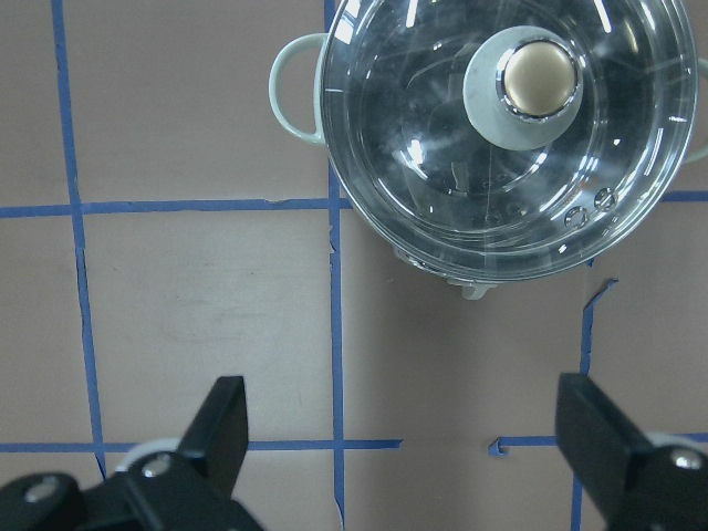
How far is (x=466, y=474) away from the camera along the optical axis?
51.2 centimetres

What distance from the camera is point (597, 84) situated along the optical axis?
0.359 meters

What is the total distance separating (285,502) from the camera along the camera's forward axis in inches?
20.37

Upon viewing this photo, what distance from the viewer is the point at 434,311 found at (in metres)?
0.486

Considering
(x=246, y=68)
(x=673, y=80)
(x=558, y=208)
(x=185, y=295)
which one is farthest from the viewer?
(x=185, y=295)

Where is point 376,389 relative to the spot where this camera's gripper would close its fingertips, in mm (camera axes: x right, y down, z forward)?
(2, 83, 339)

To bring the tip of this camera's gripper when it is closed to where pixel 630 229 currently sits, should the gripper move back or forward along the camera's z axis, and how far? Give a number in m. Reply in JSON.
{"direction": "forward", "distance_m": 0.175}

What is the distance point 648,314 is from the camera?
486mm

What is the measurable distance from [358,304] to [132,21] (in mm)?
319

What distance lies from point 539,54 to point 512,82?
0.063 ft

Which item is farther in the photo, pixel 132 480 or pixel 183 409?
pixel 183 409

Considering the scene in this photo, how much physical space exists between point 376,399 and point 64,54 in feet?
1.381

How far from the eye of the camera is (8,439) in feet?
1.667

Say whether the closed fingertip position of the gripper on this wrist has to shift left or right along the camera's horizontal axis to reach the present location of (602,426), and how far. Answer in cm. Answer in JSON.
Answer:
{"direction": "right", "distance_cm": 4.2}

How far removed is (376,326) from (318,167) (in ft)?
0.516

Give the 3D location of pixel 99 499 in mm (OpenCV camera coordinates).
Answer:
(-50, 45, 98)

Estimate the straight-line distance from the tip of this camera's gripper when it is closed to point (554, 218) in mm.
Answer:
256

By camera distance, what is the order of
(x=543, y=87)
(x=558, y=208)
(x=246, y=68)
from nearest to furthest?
(x=543, y=87)
(x=558, y=208)
(x=246, y=68)

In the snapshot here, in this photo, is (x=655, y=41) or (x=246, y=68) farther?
(x=246, y=68)

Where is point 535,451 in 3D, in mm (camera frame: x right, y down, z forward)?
(170, 185, 508)

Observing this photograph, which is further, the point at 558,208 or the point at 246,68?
the point at 246,68

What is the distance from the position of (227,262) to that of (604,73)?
343mm

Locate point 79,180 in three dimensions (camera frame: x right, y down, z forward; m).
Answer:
(-0.258, -0.075, 0.469)

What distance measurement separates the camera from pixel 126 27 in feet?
1.470

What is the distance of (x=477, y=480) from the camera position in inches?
20.18

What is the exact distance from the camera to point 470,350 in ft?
1.614

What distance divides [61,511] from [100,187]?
43.9 cm
